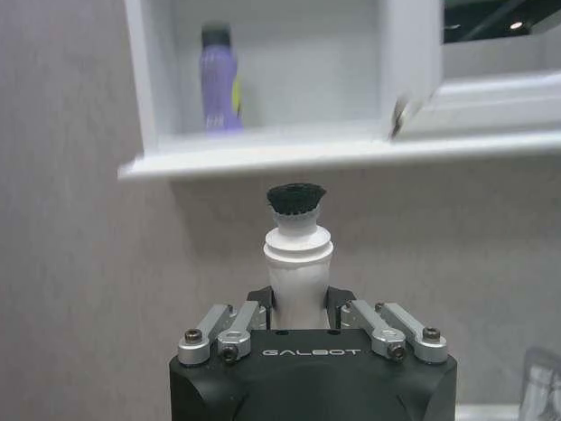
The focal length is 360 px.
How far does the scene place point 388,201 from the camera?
465 mm

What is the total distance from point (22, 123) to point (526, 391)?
2.456 ft

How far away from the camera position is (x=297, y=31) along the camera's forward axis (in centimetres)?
44.7

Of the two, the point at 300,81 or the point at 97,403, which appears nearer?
the point at 300,81

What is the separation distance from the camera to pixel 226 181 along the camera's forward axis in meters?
0.489

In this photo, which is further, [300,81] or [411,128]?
[300,81]

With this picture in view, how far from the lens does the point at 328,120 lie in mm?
458

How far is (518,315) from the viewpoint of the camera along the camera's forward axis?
465 millimetres

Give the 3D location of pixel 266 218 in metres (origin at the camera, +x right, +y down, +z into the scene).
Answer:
(-0.018, 0.011, 0.491)

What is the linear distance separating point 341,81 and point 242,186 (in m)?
0.187

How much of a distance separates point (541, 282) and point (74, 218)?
65.3 centimetres

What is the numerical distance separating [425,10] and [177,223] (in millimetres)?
389

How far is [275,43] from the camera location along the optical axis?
1.483ft

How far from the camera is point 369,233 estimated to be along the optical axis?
0.475m

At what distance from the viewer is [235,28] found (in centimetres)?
45.5

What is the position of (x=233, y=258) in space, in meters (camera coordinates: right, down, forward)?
(-0.066, 0.069, 0.504)

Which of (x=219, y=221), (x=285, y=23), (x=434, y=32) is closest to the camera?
(x=434, y=32)

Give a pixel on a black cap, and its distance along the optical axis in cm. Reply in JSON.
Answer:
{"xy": [216, 35], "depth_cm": 38.3}
